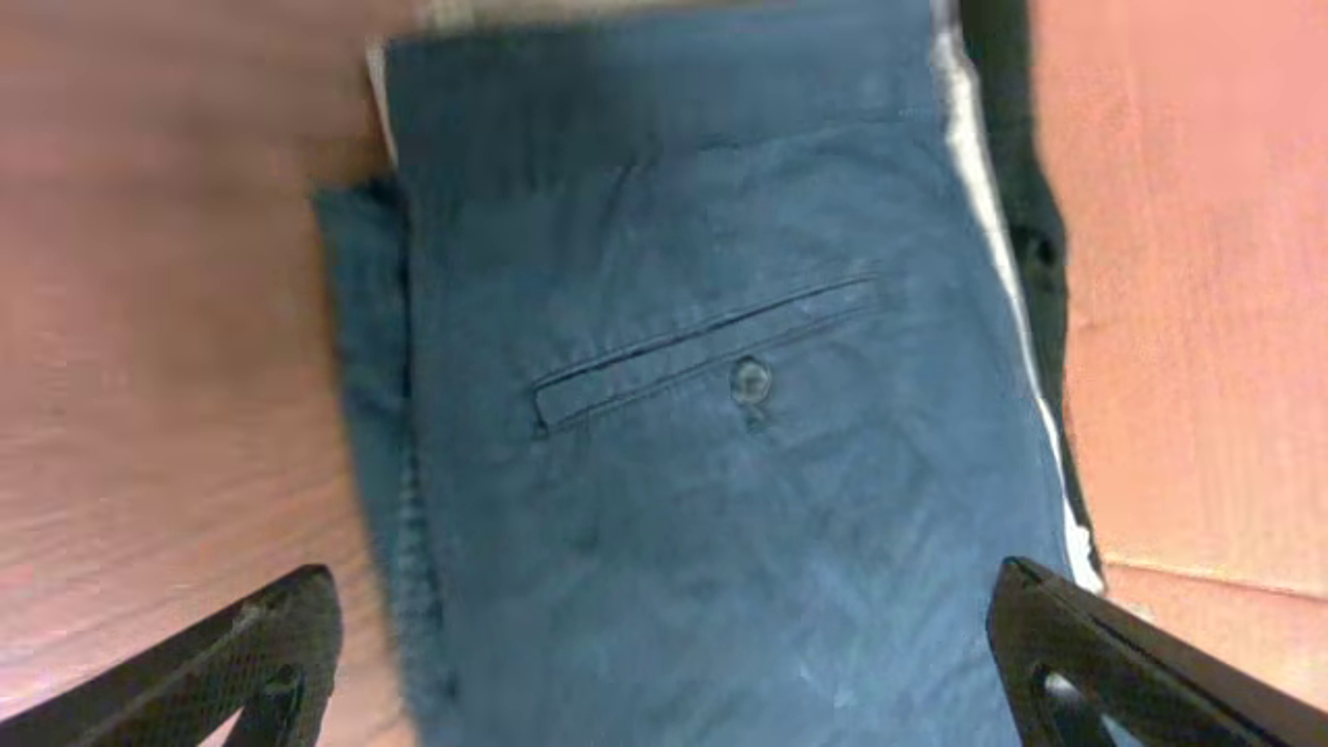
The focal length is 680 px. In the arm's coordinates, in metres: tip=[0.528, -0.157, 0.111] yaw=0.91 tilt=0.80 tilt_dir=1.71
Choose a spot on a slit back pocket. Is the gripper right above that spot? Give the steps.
Slit back pocket: at (696, 347)
Where the gripper would land: (424, 533)
Offset right in the picture ≈ 0.077 m
Offset up in the picture ≈ 0.056 m
Picture right, in the arm's axes = (cos(yaw), sin(yaw)) = (cos(0.91), sin(0.91)) = (0.614, 0.790)
Picture up, in the arm's axes = (-sin(yaw), cos(yaw)) = (-0.790, 0.614)
Move = offset right × picture right + offset up × picture up = 0.077 × (0.614, 0.790) + 0.056 × (-0.790, 0.614) = (0.003, 0.095) m
Target = tip + move = (0.528, -0.157) + (0.003, 0.095) = (0.531, -0.062) m
Length of the move = √(0.003² + 0.095²) = 0.095 m
Lined up (within 0.02 m)? 0.095 ≥ 0.02, so no
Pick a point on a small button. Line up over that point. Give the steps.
Small button: at (752, 382)
Where the gripper would land: (424, 533)
Offset right in the picture ≈ 0.100 m
Offset up in the picture ≈ 0.046 m
Picture right, in the arm's axes = (cos(yaw), sin(yaw)) = (cos(0.91), sin(0.91)) = (0.614, 0.790)
Picture up, in the arm's axes = (-sin(yaw), cos(yaw)) = (-0.790, 0.614)
Move = offset right × picture right + offset up × picture up = 0.100 × (0.614, 0.790) + 0.046 × (-0.790, 0.614) = (0.025, 0.107) m
Target = tip + move = (0.528, -0.157) + (0.025, 0.107) = (0.553, -0.050) m
Length of the move = √(0.025² + 0.107²) = 0.110 m
Lined up already (within 0.02 m)? 0.110 ≥ 0.02, so no
